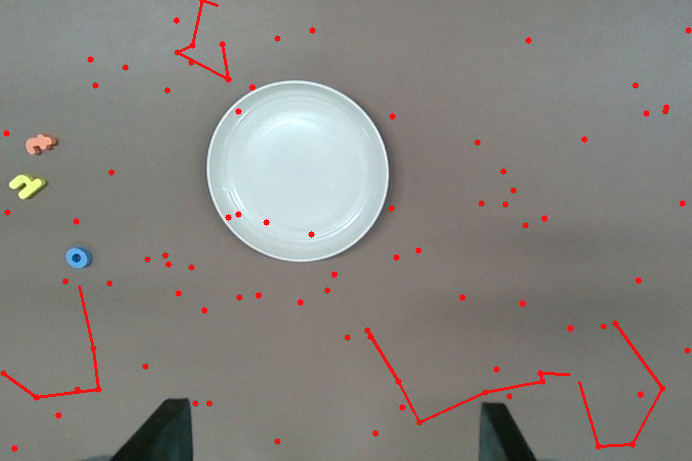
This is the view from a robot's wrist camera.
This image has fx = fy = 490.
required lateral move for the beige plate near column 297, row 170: left
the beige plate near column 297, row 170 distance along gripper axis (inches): 16.0
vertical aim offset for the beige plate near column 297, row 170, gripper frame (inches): 3.4 up
